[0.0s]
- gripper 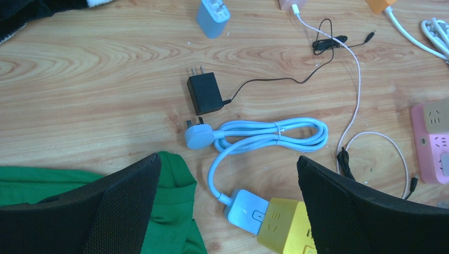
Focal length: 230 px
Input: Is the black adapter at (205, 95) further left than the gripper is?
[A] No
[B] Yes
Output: B
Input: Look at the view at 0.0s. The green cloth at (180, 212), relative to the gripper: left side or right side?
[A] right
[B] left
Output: B
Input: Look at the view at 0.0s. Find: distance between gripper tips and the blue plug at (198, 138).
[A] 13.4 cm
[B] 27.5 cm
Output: A
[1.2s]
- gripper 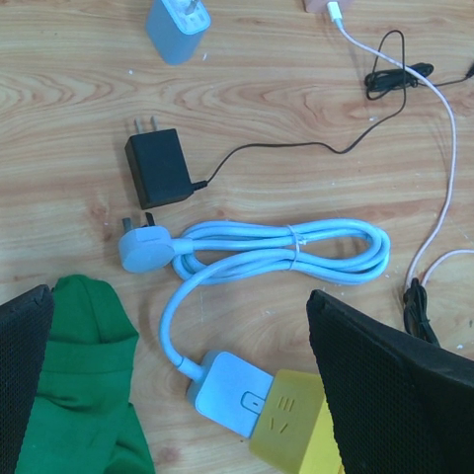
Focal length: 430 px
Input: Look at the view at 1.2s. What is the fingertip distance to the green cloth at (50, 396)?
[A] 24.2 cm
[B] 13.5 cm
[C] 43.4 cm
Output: B
